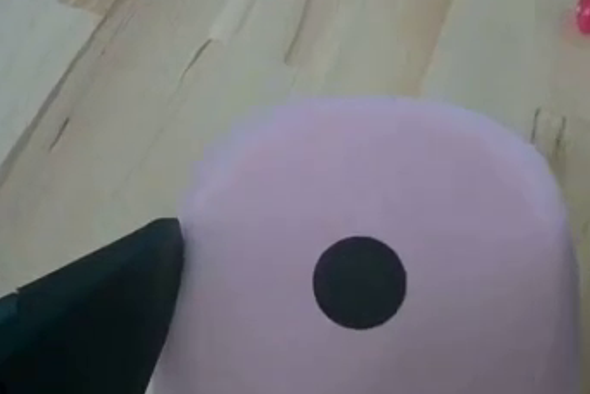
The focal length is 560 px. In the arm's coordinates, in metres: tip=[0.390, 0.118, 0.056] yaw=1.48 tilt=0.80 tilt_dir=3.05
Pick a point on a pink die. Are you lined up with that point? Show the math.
Pink die: pixel (368, 280)
Going straight down, the gripper lands at: (396, 242)
Offset right in the picture ≈ -0.006 m
Offset up in the picture ≈ -0.010 m
Picture right, in the arm's axes = (cos(yaw), sin(yaw)) = (cos(1.48), sin(1.48)) = (0.091, 0.996)
Picture up, in the arm's axes = (-sin(yaw), cos(yaw)) = (-0.996, 0.091)
Move = offset right × picture right + offset up × picture up = -0.006 × (0.091, 0.996) + (-0.010) × (-0.996, 0.091) = (0.009, -0.007) m
Target = tip + move = (0.390, 0.118) + (0.009, -0.007) = (0.399, 0.111) m
Length of the move = √(0.009² + (-0.007)²) = 0.011 m
Lined up (within 0.02 m)? 0.011 < 0.02, so yes
